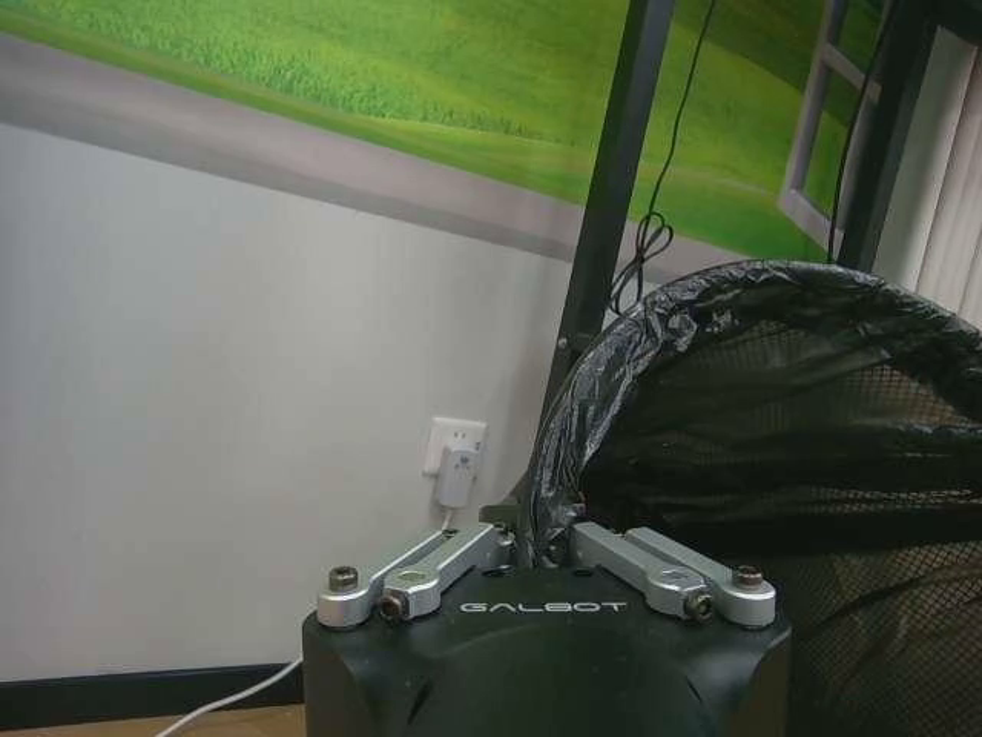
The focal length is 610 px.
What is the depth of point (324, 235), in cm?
75.4
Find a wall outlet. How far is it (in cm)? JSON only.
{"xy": [451, 433], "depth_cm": 86.7}
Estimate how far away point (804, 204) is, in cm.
107.4
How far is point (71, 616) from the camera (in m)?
0.718
